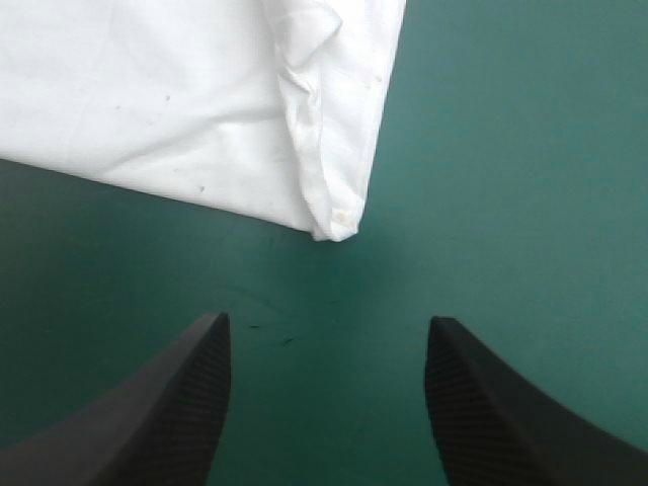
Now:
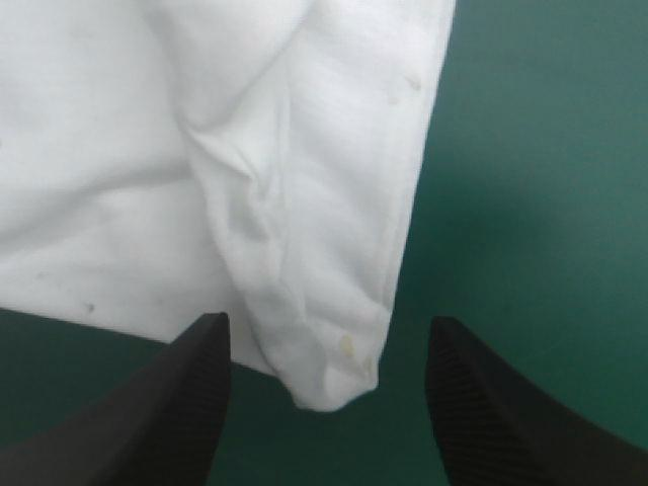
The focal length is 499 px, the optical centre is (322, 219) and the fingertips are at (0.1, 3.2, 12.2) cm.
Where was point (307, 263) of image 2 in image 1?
[323, 172]
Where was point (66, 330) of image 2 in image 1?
[180, 219]
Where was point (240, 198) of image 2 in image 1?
[303, 107]
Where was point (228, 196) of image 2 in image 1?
[297, 104]
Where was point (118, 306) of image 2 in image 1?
[219, 187]
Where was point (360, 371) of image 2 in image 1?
[348, 226]
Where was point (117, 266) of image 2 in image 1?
[222, 164]
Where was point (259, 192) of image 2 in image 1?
[312, 100]
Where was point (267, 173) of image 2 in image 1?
[316, 92]
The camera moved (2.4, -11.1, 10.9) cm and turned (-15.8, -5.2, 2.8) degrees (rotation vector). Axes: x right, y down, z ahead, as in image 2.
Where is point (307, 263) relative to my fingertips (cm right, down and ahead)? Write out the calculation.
Match in image 1: (323, 172)
Lens distortion: small
Corrected for the turn = (323, 172) rotated by (15.8, 5.2, -2.8) degrees = (364, 24)
Disparity in y = 24 − 263 = -239 px
Pixels from centre = 24 − 219 = -195 px
Depth = (focal length × move down − pixels from centre × move ahead) / disparity = (499 × (-11.1) − (-195) × 10.9) / (-239) = (-5538.9 − (-2125.5)) / (-239) = -3413.4 / (-239) = 14.3 cm
Right of the camera = (x − centre x) × depth / focal length = (307 − 322) × 14.3 / 499 = -0.4 cm
Down from the camera = (y − centre y) × depth / focal length = (263 − 219) × 14.3 / 499 = 1.3 cm
From the fingertips = (right, down, depth) − fingertips = (-0.4, 1.3, 14.3) − (0.1, 3.2, 12.2) = (-0.5, -1.9, 2.1) cm
If I closed now, would that point be between the fingertips? no
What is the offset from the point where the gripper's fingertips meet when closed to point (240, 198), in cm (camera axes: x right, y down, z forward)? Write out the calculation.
Match in image 1: (303, 107)
Lens distortion: small
Corrected for the turn = (303, 107) rotated by (15.8, 5.2, -2.8) degrees = (339, -51)
Disparity in y = -51 − 198 = -249 px
Pixels from centre = -51 − 219 = -270 px
Depth = (focal length × move down − pixels from centre × move ahead) / disparity = (499 × (-11.1) − (-270) × 10.9) / (-249) = (-5538.9 − (-2943)) / (-249) = -2595.9 / (-249) = 10.4 cm
Right of the camera = (x − centre x) × depth / focal length = (240 − 322) × 10.4 / 499 = -1.7 cm
Down from the camera = (y − centre y) × depth / focal length = (198 − 219) × 10.4 / 499 = -0.4 cm
From the fingertips = (right, down, depth) − fingertips = (-1.7, -0.4, 10.4) − (0.1, 3.2, 12.2) = (-1.8, -3.6, -1.8) cm
If I closed now, would that point be between the fingertips? no
